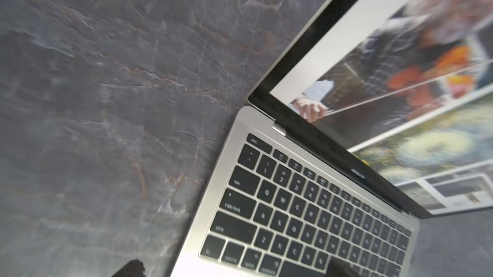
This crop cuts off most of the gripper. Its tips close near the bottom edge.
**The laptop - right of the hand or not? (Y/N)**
Y

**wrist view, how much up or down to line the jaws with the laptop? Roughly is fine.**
Up: 2 cm

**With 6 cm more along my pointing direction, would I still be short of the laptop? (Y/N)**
Y

